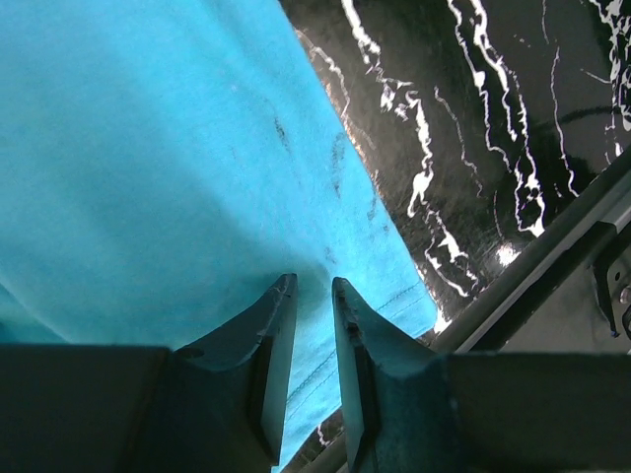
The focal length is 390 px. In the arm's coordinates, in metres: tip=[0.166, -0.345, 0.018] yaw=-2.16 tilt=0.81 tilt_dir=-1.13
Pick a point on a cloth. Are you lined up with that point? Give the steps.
Cloth: at (180, 167)
Going straight down, the gripper lands at: (309, 288)
Offset right in the image ≈ -0.046 m
Offset up in the image ≈ 0.047 m
Image right, in the arm's axes = (cos(yaw), sin(yaw)) = (cos(-2.16), sin(-2.16)) = (-0.556, -0.831)
Image up, in the arm's axes = (-sin(yaw), cos(yaw)) = (0.831, -0.556)
Move = offset right · image right + offset up · image up = -0.046 · (-0.556, -0.831) + 0.047 · (0.831, -0.556) = (0.065, 0.012) m
Goal = tip + move = (0.166, -0.345) + (0.065, 0.012) = (0.231, -0.333) m
Distance to move = √(0.065² + 0.012²) = 0.066 m
Lined up (within 0.02 m)? 0.066 ≥ 0.02, so no
